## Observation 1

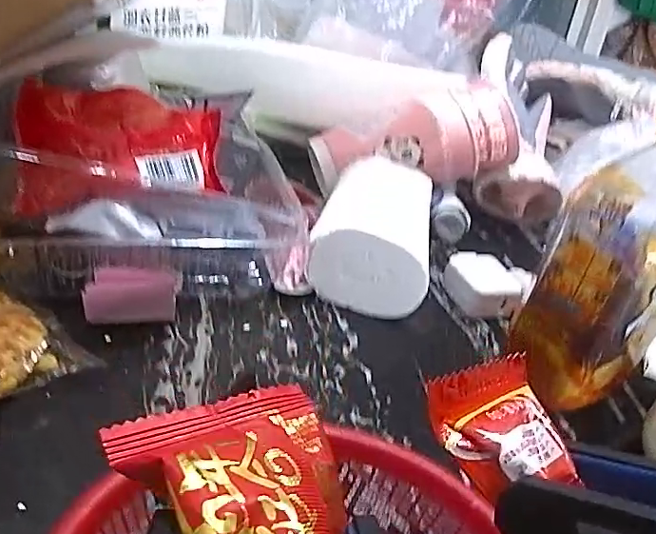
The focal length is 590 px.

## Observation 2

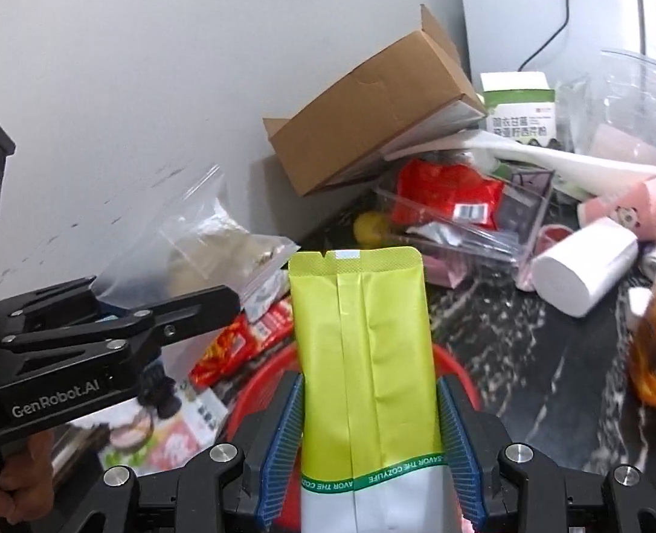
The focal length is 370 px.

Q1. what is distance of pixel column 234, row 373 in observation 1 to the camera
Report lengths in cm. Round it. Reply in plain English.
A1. Pixel column 234, row 373 in observation 1 lies at roughly 31 cm from the camera.

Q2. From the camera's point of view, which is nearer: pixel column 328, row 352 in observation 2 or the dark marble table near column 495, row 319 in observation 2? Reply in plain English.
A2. Comparing how far pixel column 328, row 352 in observation 2 and the dark marble table near column 495, row 319 in observation 2 are from the camera, the nearer is pixel column 328, row 352 in observation 2.

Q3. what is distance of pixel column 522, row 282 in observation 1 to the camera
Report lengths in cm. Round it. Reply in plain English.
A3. The estimated depth of pixel column 522, row 282 in observation 1 from the camera is 43 cm.

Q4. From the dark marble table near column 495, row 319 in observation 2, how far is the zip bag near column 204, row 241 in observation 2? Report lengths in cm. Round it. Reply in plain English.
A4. The segment joining the dark marble table near column 495, row 319 in observation 2 and the zip bag near column 204, row 241 in observation 2 has a length of 31 cm.

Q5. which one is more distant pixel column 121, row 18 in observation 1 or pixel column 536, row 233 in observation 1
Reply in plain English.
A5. Between pixel column 121, row 18 in observation 1 and pixel column 536, row 233 in observation 1, the greater distance from the camera belongs to pixel column 536, row 233 in observation 1.

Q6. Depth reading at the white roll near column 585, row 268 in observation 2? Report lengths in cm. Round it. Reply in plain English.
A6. The distance between the camera and the white roll near column 585, row 268 in observation 2 comes out to 31 cm.

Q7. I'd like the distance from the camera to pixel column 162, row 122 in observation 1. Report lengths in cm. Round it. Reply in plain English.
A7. Seen from the camera, pixel column 162, row 122 in observation 1 lies at a depth of 37 cm.

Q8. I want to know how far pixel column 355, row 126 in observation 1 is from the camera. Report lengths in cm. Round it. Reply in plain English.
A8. From where the picture was taken, pixel column 355, row 126 in observation 1 is about 49 cm away.

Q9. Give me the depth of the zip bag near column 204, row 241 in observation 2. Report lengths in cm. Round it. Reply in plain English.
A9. Measured from the camera, the zip bag near column 204, row 241 in observation 2 is 16 cm away.

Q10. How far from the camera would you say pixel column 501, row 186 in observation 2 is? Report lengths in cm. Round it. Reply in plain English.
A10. Looking through the camera, pixel column 501, row 186 in observation 2 is about 41 cm away.

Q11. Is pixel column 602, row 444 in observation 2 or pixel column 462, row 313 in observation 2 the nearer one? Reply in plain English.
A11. From the camera's viewpoint, the closer of pixel column 602, row 444 in observation 2 and pixel column 462, row 313 in observation 2 is pixel column 602, row 444 in observation 2.

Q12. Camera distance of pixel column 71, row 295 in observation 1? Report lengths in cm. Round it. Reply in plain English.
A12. From the look of it, pixel column 71, row 295 in observation 1 is 32 cm from the camera.

